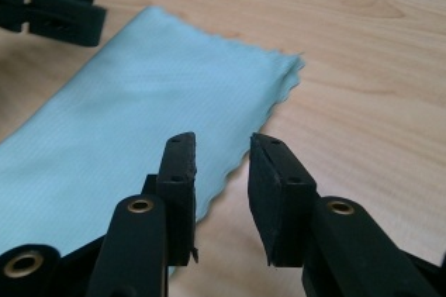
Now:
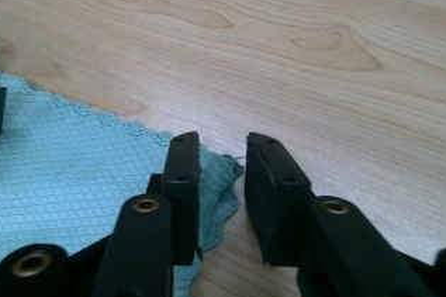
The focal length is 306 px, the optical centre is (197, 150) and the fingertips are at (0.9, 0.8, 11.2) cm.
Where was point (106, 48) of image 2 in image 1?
[214, 4]
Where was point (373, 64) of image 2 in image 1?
[398, 14]
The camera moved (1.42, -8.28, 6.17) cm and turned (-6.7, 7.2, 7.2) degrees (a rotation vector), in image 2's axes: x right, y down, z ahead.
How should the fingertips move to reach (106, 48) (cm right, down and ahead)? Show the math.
In image 1: (214, 4)
Lens distortion: small
With the camera's turn undone = (214, 4) rotated by (6.7, -7.2, -7.2) degrees = (153, -42)
Disparity in y = -42 − 48 = -90 px
Pixels from centre = -42 − 150 = -192 px
Depth = (focal length × move down − pixels from centre × move ahead) / disparity = (306 × (-8.28) − (-192) × 6.17) / (-90) = (-2533.68 − (-1184.64)) / (-90) = -1349.04 / (-90) = 15.0 cm
Right of the camera = (x − centre x) × depth / focal length = (106 − 197) × 15.0 / 306 = -4.5 cm
Down from the camera = (y − centre y) × depth / focal length = (48 − 150) × 15.0 / 306 = -5.0 cm
Offset = (right, down, depth) − fingertips = (-4.5, -5.0, 15.0) − (0.9, 0.8, 11.2) = (-5.4, -5.8, 3.8) cm
Between the fingers? no
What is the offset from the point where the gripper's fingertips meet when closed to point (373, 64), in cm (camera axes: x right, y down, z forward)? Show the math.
In image 1: (398, 14)
Lens distortion: small
With the camera's turn undone = (398, 14) rotated by (6.7, -7.2, -7.2) degrees = (337, -42)
Disparity in y = -42 − 64 = -106 px
Pixels from centre = -42 − 150 = -192 px
Depth = (focal length × move down − pixels from centre × move ahead) / disparity = (306 × (-8.28) − (-192) × 6.17) / (-106) = (-2533.68 − (-1184.64)) / (-106) = -1349.04 / (-106) = 12.7 cm
Right of the camera = (x − centre x) × depth / focal length = (373 − 197) × 12.7 / 306 = 7.3 cm
Down from the camera = (y − centre y) × depth / focal length = (64 − 150) × 12.7 / 306 = -3.6 cm
Offset = (right, down, depth) − fingertips = (7.3, -3.6, 12.7) − (0.9, 0.8, 11.2) = (6.4, -4.4, 1.5) cm
Between the fingers? no
